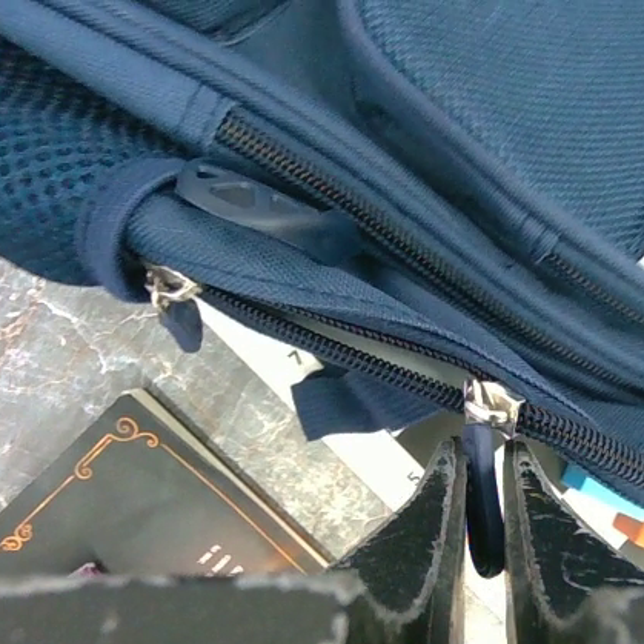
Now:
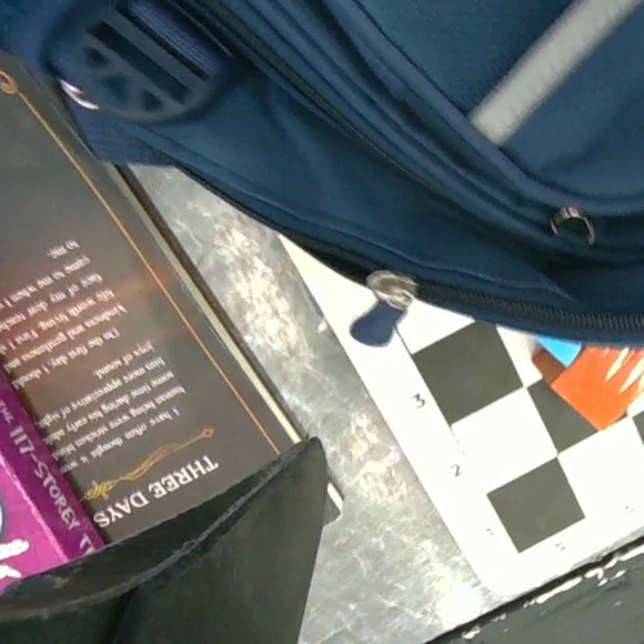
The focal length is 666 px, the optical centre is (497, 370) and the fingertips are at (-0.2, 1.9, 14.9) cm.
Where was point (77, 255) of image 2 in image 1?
[220, 556]
